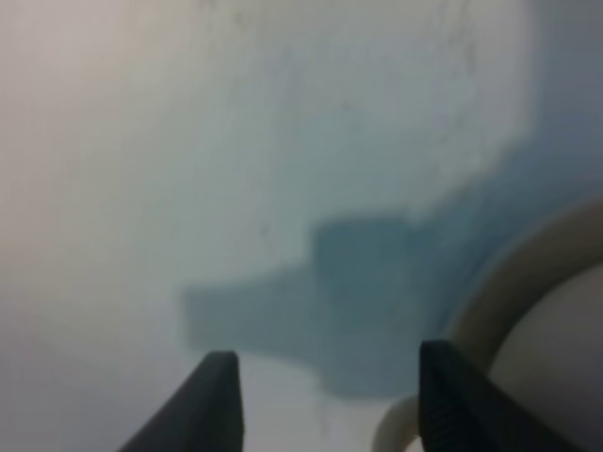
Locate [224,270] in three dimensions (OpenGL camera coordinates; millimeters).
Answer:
(-20, -11, -148)

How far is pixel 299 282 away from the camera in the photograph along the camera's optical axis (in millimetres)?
149

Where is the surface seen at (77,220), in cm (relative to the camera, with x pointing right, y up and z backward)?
(-5.5, 0.2, -14.3)

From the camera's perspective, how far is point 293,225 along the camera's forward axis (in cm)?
14.3

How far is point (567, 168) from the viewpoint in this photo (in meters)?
0.137

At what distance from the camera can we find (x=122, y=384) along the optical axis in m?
0.162

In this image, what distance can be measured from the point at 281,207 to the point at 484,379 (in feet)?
0.214

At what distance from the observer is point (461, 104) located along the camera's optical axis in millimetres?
132

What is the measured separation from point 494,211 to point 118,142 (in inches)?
3.66

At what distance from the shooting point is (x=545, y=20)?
0.410ft

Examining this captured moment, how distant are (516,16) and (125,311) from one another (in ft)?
0.392

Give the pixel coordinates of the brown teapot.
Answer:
(556, 368)

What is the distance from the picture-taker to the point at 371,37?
126 millimetres

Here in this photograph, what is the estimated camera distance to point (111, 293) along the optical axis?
0.495 feet

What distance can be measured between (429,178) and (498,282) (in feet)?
0.109
